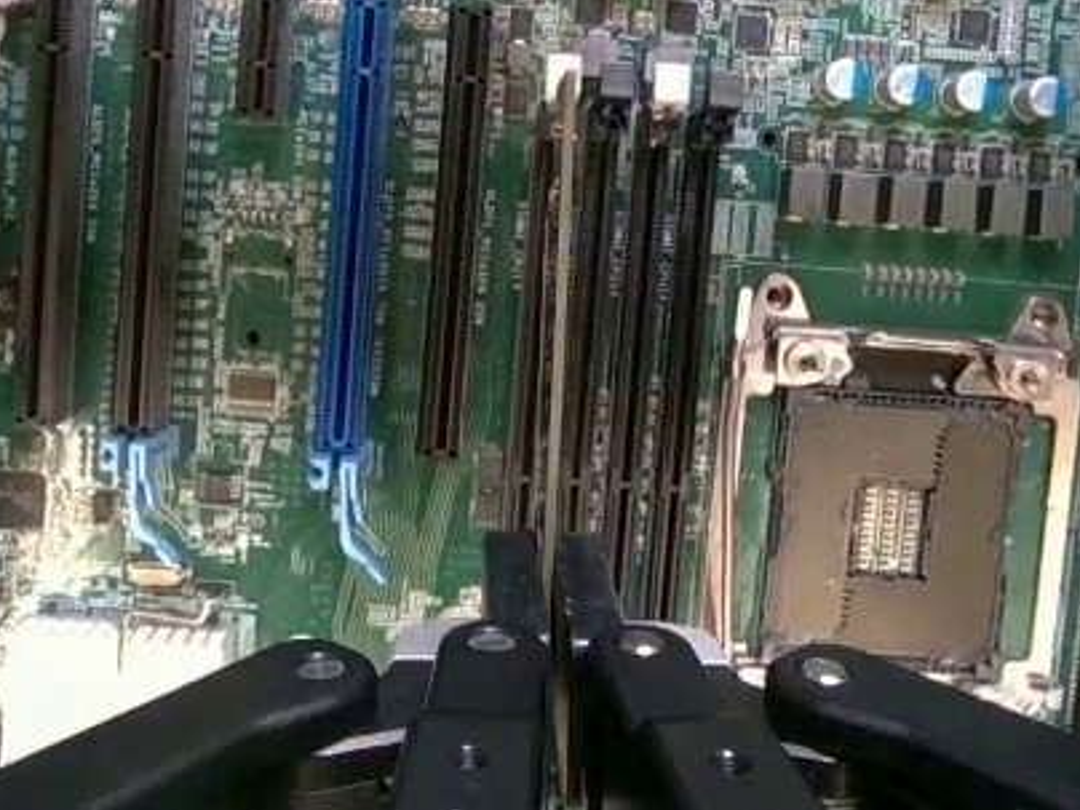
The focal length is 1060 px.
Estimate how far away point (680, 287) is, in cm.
21.4
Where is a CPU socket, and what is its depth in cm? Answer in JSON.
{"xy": [902, 525], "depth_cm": 22.0}
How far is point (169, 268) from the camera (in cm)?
20.9
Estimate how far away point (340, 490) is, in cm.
20.1
